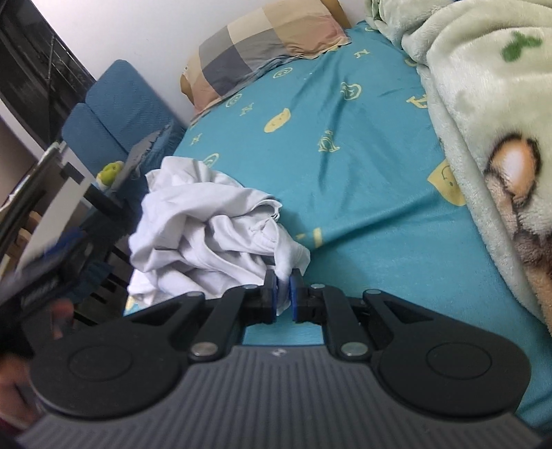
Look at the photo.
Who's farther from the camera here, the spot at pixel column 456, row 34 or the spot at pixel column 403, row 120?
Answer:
Of the spot at pixel column 456, row 34 and the spot at pixel column 403, row 120, the camera is farther from the spot at pixel column 403, row 120.
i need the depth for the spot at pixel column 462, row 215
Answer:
The spot at pixel column 462, row 215 has a depth from the camera of 21.9cm.
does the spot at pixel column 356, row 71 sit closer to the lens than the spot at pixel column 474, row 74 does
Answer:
No
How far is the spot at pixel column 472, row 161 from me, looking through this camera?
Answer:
The z-distance from the camera to the spot at pixel column 472, row 161 is 16.5cm.
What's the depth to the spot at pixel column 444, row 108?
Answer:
The spot at pixel column 444, row 108 sits 21.1cm from the camera.
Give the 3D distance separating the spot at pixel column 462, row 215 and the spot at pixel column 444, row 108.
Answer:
The real-world distance between the spot at pixel column 462, row 215 and the spot at pixel column 444, row 108 is approximately 11.4cm.
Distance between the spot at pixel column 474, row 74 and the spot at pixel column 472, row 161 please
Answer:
A string stretched from the spot at pixel column 474, row 74 to the spot at pixel column 472, row 161 would measure 7.6cm.
